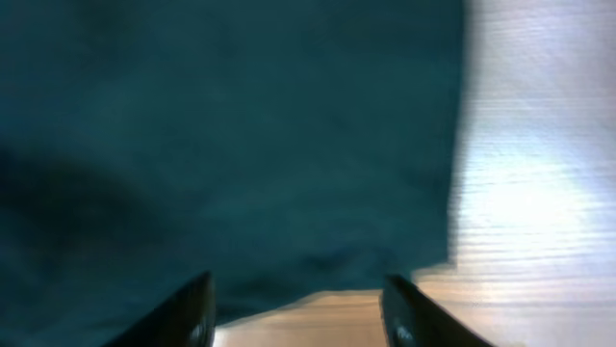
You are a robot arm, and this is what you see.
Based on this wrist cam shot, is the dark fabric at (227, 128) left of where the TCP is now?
Yep.

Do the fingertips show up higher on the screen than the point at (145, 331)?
Yep.

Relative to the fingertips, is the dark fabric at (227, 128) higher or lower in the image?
Higher.

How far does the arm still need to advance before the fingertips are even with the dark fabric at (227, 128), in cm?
12.2

